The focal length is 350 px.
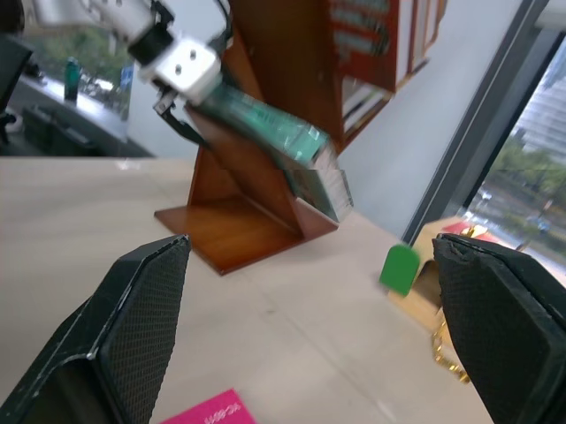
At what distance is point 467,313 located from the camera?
8.3 centimetres

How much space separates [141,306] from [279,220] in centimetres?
53.4

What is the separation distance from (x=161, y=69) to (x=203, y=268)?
250 millimetres

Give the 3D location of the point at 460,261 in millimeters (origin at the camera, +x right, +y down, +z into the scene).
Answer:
(46, 13, 87)

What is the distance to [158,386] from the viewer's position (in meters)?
0.08

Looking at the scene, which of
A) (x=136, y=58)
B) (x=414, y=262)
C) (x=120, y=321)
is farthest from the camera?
(x=414, y=262)

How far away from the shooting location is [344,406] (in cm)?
33.4

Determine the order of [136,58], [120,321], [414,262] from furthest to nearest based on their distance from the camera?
[414,262] → [136,58] → [120,321]

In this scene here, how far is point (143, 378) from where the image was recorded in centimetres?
6.7

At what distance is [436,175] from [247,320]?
0.60 metres

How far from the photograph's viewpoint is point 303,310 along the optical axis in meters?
0.44

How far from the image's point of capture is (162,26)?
0.31 metres

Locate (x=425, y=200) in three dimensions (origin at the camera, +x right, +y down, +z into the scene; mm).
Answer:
(334, -25, 788)

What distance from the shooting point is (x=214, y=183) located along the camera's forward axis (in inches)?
22.37

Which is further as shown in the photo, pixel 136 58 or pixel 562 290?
pixel 136 58

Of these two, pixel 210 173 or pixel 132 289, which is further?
pixel 210 173

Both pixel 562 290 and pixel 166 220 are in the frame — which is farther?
pixel 166 220

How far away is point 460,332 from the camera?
0.09 m

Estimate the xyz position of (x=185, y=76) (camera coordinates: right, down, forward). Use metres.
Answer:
(-0.083, -0.120, 0.309)

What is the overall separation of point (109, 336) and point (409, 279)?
45.5 cm

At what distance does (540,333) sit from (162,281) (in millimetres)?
76

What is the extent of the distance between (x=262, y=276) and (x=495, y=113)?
66.2 centimetres

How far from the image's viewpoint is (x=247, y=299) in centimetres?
42.9
